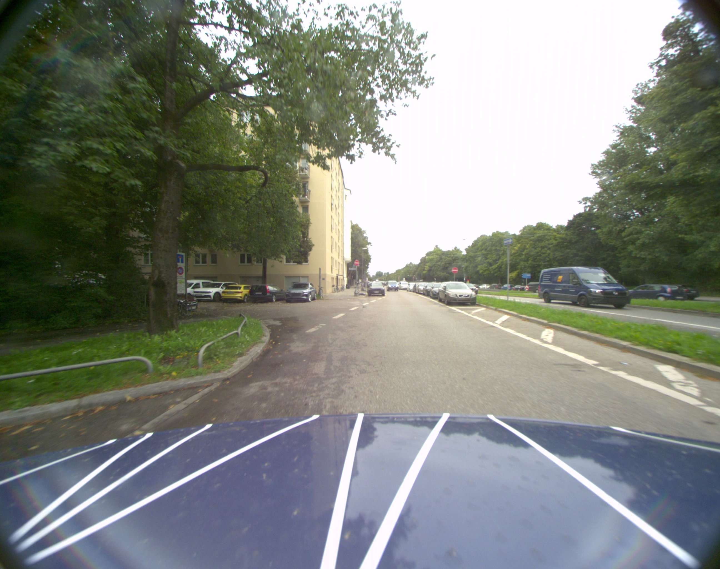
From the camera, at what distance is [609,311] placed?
42.8ft

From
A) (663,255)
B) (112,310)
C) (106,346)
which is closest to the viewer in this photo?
(106,346)

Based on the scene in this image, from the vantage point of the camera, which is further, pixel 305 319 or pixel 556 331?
pixel 305 319

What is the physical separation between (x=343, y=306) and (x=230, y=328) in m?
9.64

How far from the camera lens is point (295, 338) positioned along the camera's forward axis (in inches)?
302

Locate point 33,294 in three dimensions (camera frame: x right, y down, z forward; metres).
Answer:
(-9.83, 0.22, 7.58)

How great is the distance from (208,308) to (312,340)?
12680 millimetres

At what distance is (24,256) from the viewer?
25.0 ft

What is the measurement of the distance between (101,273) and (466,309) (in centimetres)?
1569

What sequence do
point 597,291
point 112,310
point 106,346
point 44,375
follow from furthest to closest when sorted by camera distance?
point 597,291 > point 112,310 > point 106,346 > point 44,375

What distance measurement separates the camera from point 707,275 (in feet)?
102

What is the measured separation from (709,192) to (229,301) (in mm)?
28374

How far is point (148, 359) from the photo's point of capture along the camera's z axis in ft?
15.4

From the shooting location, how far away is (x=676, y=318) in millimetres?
10721

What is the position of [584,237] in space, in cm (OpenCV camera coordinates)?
(4086, -917, 4624)

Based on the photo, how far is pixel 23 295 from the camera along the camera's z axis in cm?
779

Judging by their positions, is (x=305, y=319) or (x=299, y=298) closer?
(x=305, y=319)

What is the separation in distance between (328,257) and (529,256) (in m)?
53.1

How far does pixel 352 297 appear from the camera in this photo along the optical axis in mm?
25953

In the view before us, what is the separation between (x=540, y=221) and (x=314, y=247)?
2746 inches

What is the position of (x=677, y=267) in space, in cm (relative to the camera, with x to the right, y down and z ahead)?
(4275, -273, 3414)

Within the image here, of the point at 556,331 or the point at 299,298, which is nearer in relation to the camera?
the point at 556,331

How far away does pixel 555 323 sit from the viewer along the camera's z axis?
7.97 m
